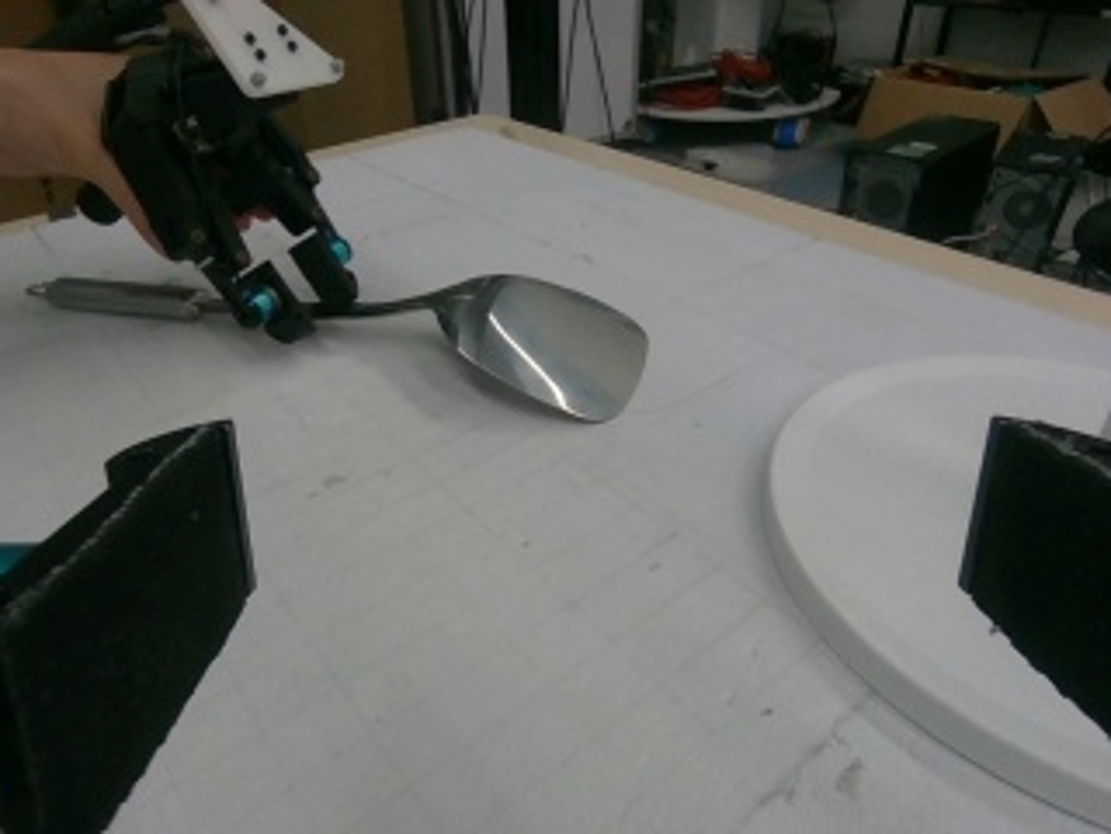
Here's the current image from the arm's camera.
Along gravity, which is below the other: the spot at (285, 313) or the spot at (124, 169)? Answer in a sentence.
The spot at (285, 313) is lower.

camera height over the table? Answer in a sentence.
The camera is at 18.5 centimeters.

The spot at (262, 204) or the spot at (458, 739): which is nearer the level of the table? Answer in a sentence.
The spot at (458, 739) is lower.

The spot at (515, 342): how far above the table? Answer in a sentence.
It's 2.7 centimeters up.

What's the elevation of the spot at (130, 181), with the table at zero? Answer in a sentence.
Its height is 9.0 centimeters.

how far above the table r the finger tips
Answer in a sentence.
The drop is 11.5 centimeters.

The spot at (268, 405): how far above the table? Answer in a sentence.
Its height is 0.0 centimeters.

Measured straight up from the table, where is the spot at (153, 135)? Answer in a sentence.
Its height is 10.9 centimeters.

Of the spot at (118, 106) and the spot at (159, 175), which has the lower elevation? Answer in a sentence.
The spot at (159, 175) is lower.

